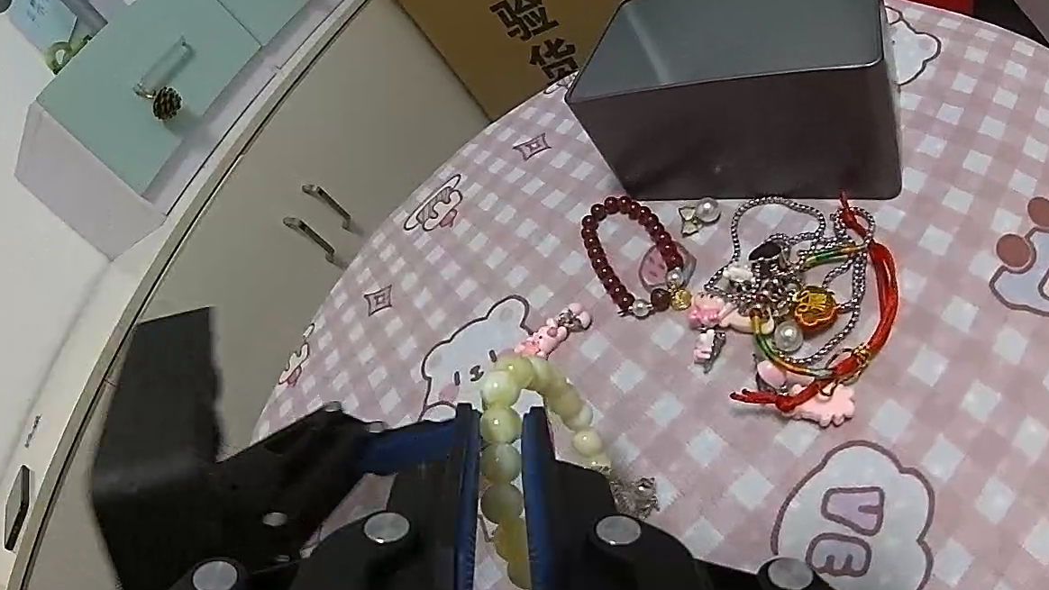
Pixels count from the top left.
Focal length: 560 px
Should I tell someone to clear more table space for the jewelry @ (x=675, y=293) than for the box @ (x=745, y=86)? no
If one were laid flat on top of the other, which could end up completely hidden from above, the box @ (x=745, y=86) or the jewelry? the jewelry
